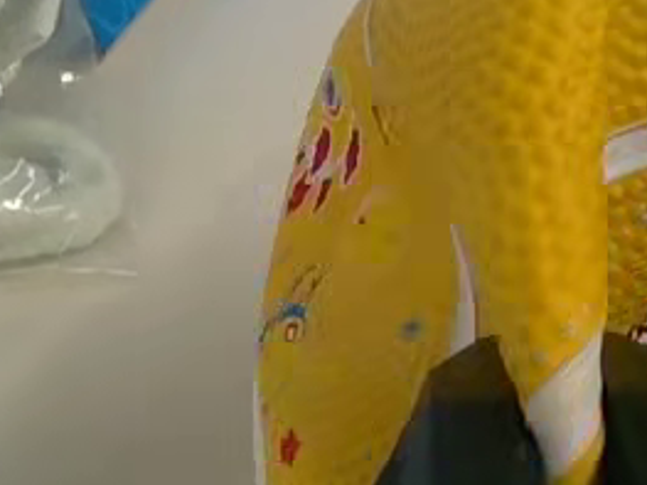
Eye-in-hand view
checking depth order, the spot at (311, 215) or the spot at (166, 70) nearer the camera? spot at (311, 215)
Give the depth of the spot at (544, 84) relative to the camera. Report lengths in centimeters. 7.6
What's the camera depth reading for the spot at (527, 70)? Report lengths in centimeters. 7.7
